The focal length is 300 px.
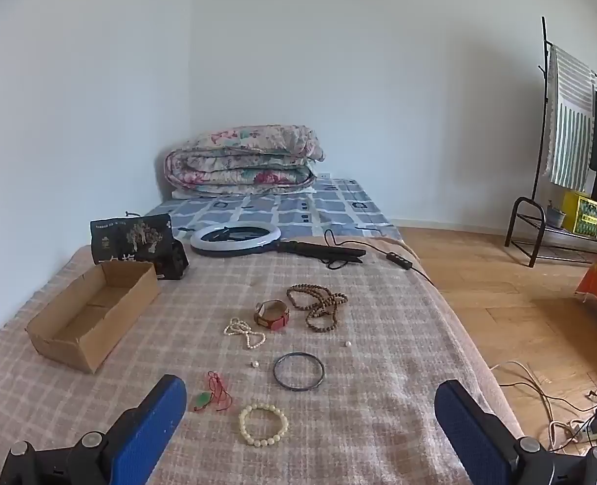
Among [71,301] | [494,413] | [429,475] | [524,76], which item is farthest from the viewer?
[524,76]

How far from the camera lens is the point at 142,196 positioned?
1.197 m

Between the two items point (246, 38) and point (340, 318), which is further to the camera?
point (246, 38)

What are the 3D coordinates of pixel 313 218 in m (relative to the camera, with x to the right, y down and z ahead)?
(0.055, -0.088, 1.078)

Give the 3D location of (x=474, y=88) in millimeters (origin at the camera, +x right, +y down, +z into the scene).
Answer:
(1134, -1082, 1570)

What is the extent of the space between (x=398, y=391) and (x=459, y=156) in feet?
6.172

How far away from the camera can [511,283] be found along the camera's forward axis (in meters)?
1.265

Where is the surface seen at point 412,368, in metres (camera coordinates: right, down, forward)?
(0.163, 0.175, 0.379)

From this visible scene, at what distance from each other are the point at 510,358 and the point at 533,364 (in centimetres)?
9.8

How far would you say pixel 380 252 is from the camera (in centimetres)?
74.3

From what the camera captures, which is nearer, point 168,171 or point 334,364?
point 334,364

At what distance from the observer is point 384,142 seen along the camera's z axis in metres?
1.765

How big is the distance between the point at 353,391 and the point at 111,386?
13.49 inches

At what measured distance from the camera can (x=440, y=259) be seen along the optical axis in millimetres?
1508

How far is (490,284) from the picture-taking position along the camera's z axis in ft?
4.106

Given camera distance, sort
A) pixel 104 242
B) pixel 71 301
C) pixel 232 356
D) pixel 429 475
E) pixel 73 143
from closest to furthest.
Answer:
1. pixel 429 475
2. pixel 232 356
3. pixel 71 301
4. pixel 104 242
5. pixel 73 143

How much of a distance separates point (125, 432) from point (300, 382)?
0.329 meters

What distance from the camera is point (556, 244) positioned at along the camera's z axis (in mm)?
1772

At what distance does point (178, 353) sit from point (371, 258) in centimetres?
49.0

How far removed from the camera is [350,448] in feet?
0.867

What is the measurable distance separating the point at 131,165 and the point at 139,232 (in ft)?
2.202

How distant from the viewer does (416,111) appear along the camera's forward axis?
5.491 ft

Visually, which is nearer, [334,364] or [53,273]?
[334,364]
